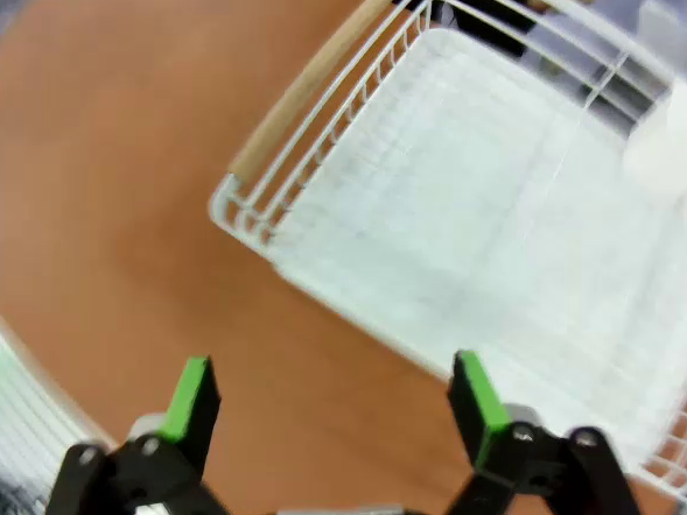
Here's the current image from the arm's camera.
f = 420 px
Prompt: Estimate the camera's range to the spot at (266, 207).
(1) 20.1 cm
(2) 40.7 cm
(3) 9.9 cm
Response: (2) 40.7 cm

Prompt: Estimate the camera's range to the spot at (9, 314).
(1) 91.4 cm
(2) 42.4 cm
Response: (2) 42.4 cm

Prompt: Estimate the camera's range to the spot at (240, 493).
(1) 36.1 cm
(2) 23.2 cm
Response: (1) 36.1 cm

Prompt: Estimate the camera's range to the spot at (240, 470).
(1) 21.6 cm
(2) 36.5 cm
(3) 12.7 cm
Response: (2) 36.5 cm

